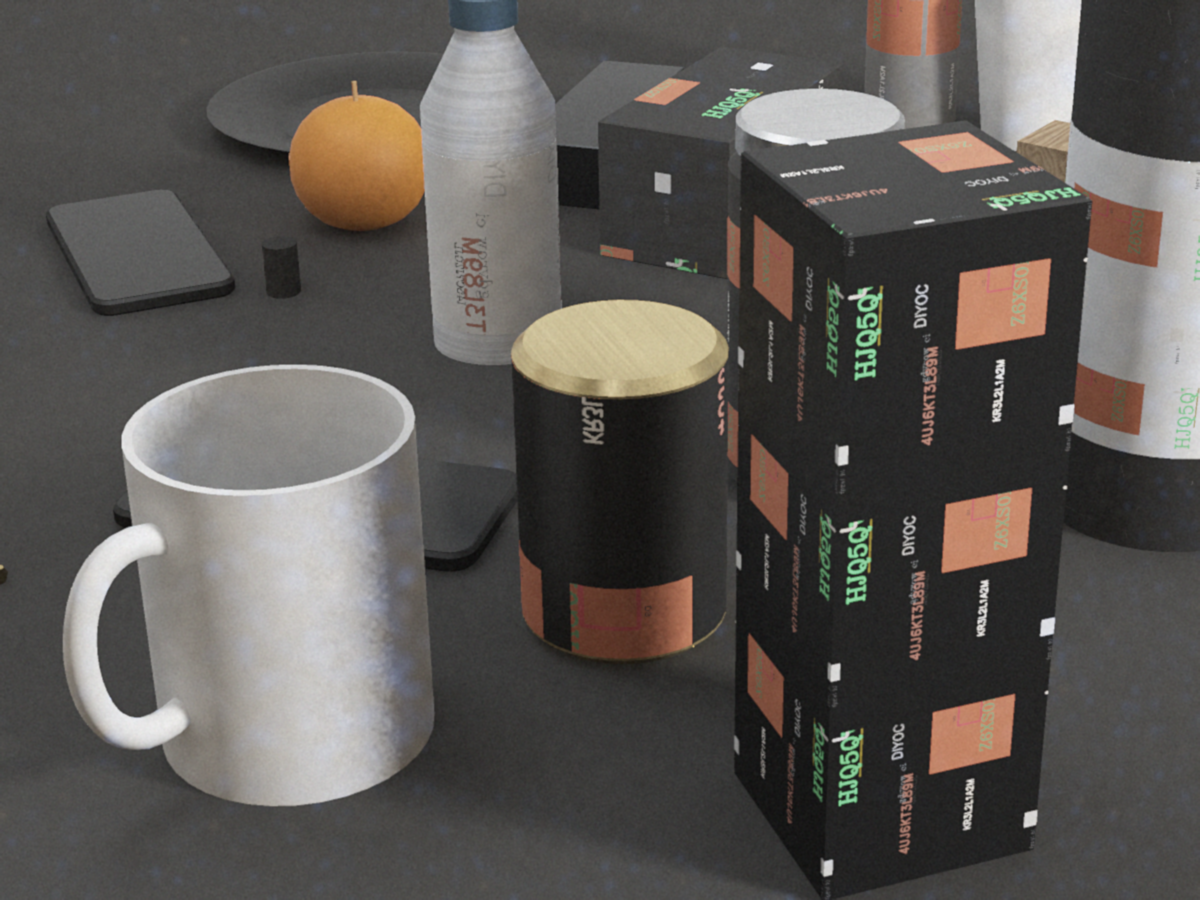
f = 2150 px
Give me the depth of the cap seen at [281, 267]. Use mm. Depth: 1039 millimetres.
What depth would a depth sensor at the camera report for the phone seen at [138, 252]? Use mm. It's about 1083 millimetres away.
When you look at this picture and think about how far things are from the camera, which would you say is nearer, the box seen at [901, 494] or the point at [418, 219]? The box seen at [901, 494] is nearer.
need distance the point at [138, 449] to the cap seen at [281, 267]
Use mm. 373 millimetres
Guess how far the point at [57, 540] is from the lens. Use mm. 838 millimetres, roughly.
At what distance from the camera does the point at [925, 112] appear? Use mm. It's roughly 1224 millimetres from the lens.
